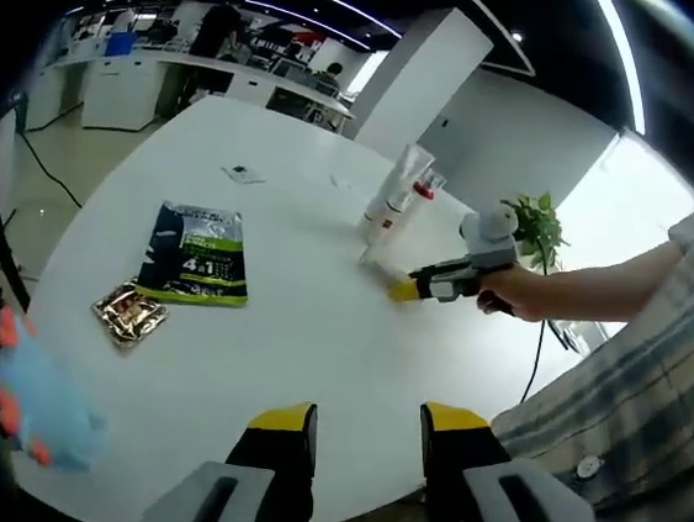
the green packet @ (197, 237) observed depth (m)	0.27
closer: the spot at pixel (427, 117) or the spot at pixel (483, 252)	spot at pixel (483, 252)
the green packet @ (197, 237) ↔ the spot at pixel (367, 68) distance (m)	5.81
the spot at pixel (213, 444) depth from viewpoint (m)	0.14
